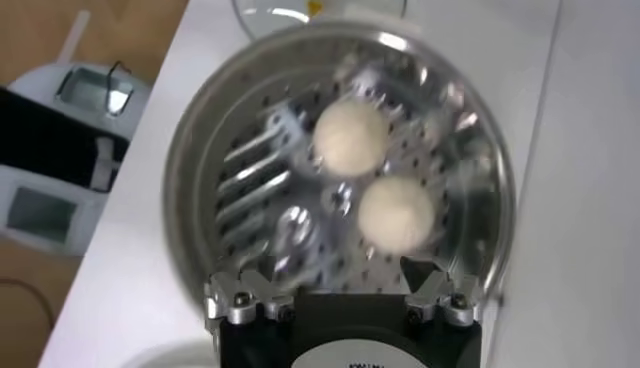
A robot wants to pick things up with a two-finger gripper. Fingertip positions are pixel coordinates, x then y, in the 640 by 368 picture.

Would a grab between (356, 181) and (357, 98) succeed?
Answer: Yes

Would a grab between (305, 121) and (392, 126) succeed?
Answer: Yes

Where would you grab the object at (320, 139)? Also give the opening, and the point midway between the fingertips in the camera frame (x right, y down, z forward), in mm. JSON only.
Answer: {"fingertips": [[312, 115], [387, 165]], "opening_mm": 90, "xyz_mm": [27, -47, 334]}

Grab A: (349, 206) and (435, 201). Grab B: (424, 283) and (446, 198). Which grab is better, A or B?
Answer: A

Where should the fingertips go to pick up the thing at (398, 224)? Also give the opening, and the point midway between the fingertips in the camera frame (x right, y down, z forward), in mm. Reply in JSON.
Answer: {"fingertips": [[384, 170], [401, 260]], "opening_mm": 90, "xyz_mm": [68, 27, 328]}

